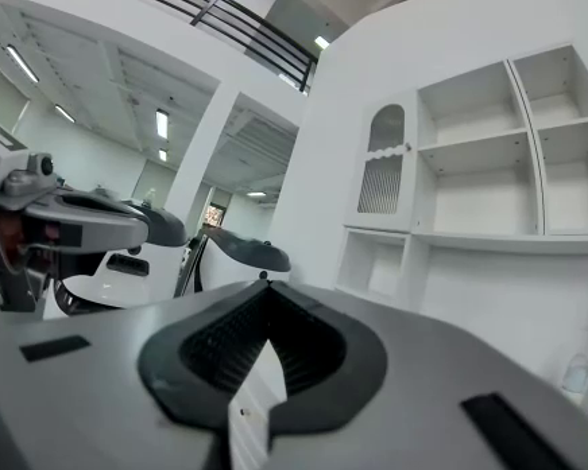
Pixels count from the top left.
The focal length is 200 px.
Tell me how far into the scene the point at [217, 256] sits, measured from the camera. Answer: 106.0 cm
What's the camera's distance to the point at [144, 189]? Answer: 492.4 cm
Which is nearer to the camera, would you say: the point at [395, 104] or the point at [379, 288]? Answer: the point at [395, 104]
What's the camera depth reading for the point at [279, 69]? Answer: 192.7 cm
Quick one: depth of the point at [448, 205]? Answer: 77.5 cm
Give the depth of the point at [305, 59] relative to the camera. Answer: 212.4 cm
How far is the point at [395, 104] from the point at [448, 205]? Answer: 50.7 cm
